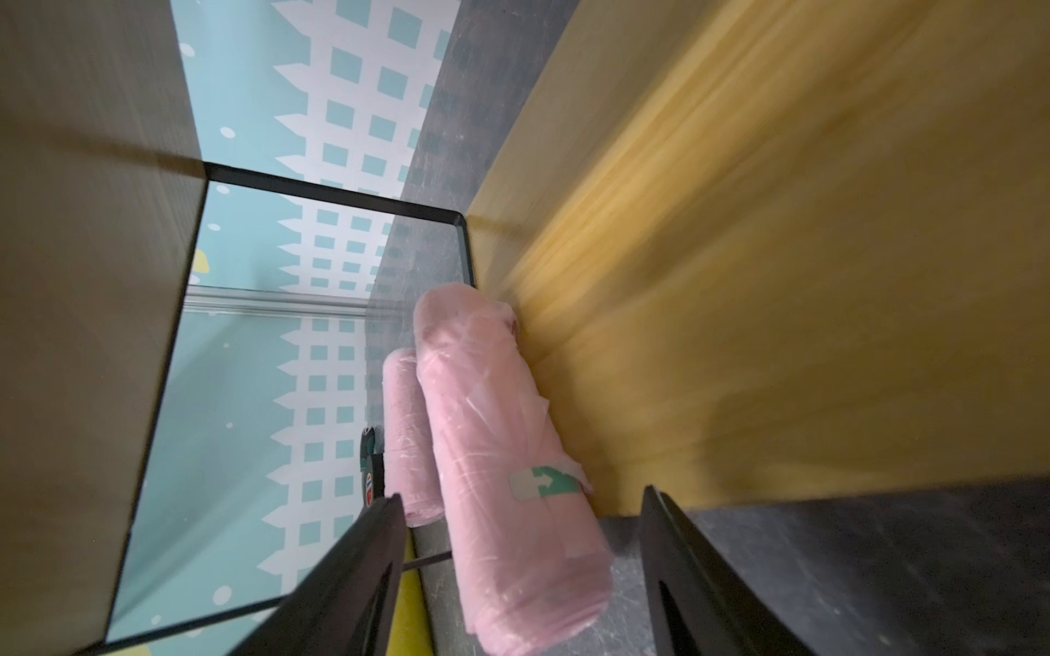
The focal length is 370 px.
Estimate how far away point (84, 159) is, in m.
0.105
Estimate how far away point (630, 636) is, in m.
0.136
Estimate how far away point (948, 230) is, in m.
0.067
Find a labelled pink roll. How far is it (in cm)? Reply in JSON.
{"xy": [530, 548], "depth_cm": 11.6}
